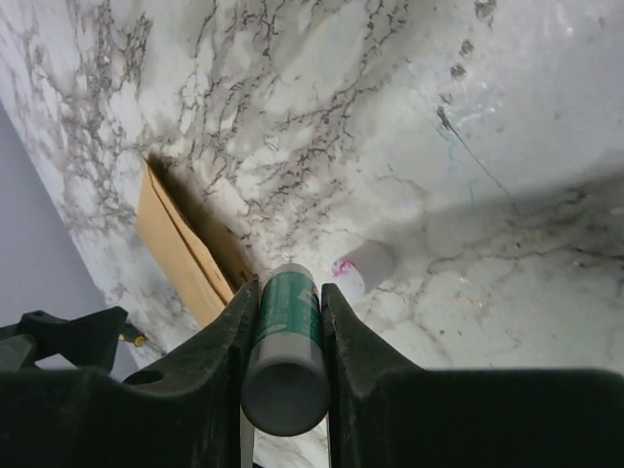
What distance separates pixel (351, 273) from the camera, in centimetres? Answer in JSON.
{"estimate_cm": 18.4}
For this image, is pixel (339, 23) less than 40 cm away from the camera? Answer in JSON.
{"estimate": true}
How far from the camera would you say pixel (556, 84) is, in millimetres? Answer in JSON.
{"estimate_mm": 118}
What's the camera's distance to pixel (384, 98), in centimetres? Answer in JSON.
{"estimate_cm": 16.1}
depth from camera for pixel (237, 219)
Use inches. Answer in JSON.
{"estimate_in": 11.0}
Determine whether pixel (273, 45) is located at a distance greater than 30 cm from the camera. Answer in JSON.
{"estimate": false}
